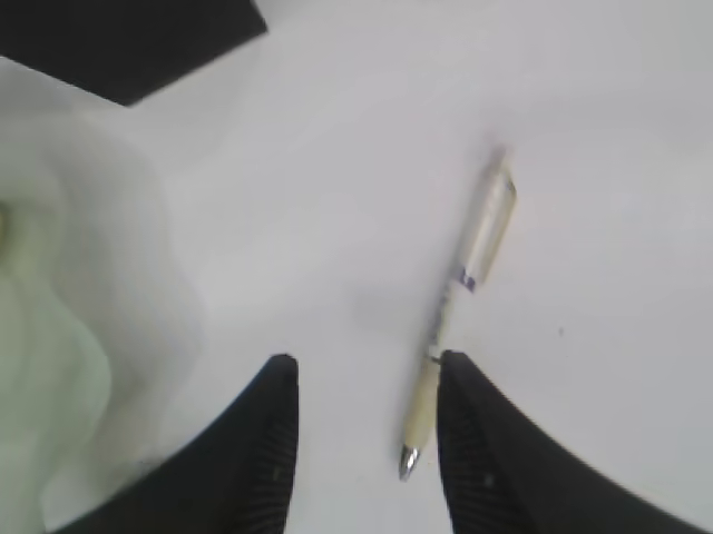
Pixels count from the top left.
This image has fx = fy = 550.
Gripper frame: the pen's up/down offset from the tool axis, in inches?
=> up: 0.4 inches
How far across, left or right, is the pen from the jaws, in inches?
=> right: 2.0 inches
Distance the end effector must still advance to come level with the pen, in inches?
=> 4.3 inches
